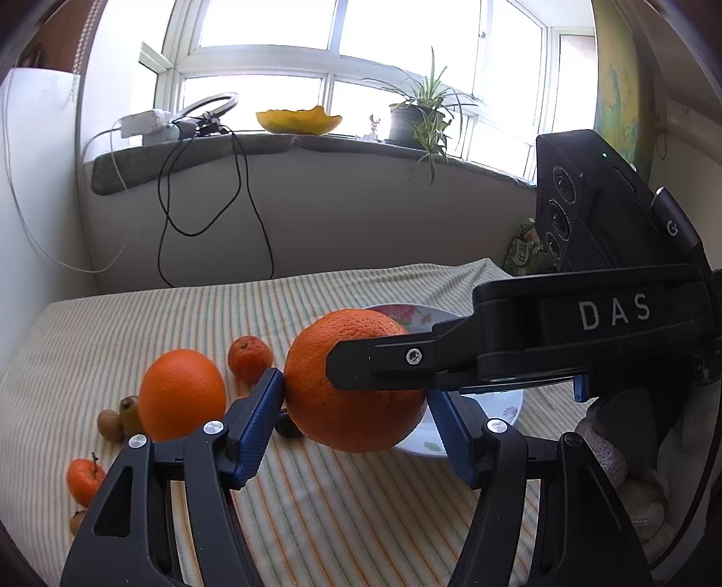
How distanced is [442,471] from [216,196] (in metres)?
0.530

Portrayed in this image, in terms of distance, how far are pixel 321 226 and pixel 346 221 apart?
5.6cm

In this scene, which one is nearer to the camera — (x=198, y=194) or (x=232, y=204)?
(x=198, y=194)

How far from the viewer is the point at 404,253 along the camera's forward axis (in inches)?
27.07

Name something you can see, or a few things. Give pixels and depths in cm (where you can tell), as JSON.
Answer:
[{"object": "window sill", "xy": [271, 149]}, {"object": "dark fruit", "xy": [289, 429], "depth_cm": 17.8}, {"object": "tangerine", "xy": [251, 359], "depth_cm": 21.0}, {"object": "white flowered plate", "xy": [510, 407], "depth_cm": 18.7}, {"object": "large orange", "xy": [354, 418], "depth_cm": 10.6}]

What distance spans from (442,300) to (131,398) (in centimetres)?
37.8

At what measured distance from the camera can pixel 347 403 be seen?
10.6 cm

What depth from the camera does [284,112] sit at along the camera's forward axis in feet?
1.434

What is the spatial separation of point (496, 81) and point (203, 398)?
2.018 meters

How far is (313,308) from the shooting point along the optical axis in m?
0.323

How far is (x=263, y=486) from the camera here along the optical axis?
0.473ft

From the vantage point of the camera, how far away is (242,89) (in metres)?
0.882

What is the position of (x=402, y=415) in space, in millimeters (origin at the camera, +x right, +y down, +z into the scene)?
(20, 48, 109)

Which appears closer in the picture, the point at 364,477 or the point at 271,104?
the point at 364,477

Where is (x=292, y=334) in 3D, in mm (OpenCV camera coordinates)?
(-66, 35, 283)

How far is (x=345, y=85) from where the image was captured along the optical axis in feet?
3.348

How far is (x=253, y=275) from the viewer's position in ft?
1.863

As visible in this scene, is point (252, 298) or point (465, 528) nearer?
point (465, 528)
